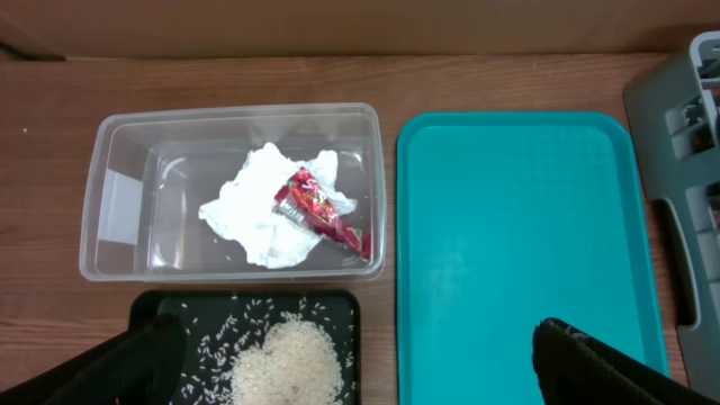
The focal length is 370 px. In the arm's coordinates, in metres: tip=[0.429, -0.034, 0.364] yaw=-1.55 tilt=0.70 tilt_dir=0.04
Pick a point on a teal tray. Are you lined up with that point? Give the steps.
Teal tray: pixel (523, 251)
Going straight down, the gripper lands at: (364, 301)
Offset right in the picture ≈ 0.199 m
Offset up in the picture ≈ 0.063 m
Picture right, in the arm's axes = (cos(yaw), sin(yaw)) = (cos(-1.55), sin(-1.55)) = (0.021, -1.000)
Picture up, in the arm's axes = (-sin(yaw), cos(yaw)) = (1.000, 0.021)
Move = offset right × picture right + offset up × picture up = 0.199 × (0.021, -1.000) + 0.063 × (1.000, 0.021) = (0.067, -0.198) m
Target = tip + move = (0.429, -0.034) + (0.067, -0.198) = (0.496, -0.232) m
Length of the move = √(0.067² + (-0.198)²) = 0.209 m
Lined up (within 0.02 m)? 0.209 ≥ 0.02, so no
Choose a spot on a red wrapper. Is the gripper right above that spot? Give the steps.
Red wrapper: pixel (304, 204)
Going straight down, the gripper lands at: (364, 301)
Offset right in the picture ≈ -0.072 m
Offset up in the picture ≈ 0.111 m
Picture right, in the arm's axes = (cos(yaw), sin(yaw)) = (cos(-1.55), sin(-1.55)) = (0.021, -1.000)
Picture up, in the arm's axes = (-sin(yaw), cos(yaw)) = (1.000, 0.021)
Move = offset right × picture right + offset up × picture up = -0.072 × (0.021, -1.000) + 0.111 × (1.000, 0.021) = (0.109, 0.074) m
Target = tip + move = (0.429, -0.034) + (0.109, 0.074) = (0.538, 0.040) m
Length of the move = √(0.109² + 0.074²) = 0.132 m
Lined up (within 0.02 m)? 0.132 ≥ 0.02, so no
